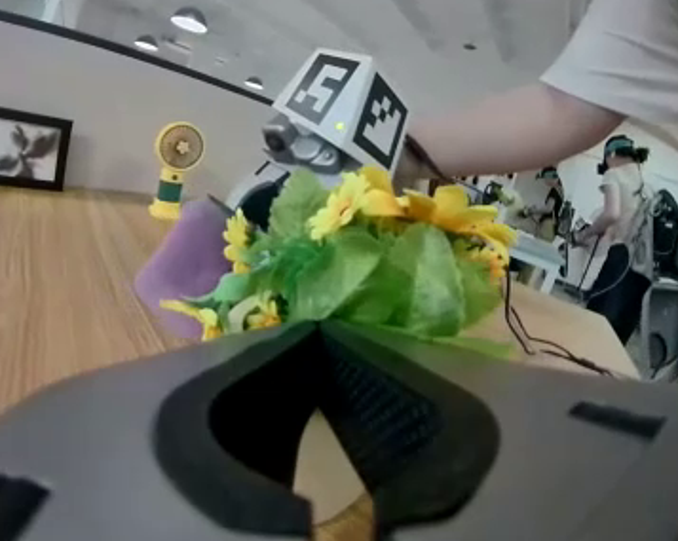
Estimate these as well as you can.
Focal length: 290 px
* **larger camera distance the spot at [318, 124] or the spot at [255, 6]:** the spot at [255, 6]
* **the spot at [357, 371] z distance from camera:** 96 mm
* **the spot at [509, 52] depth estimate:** 3481 mm
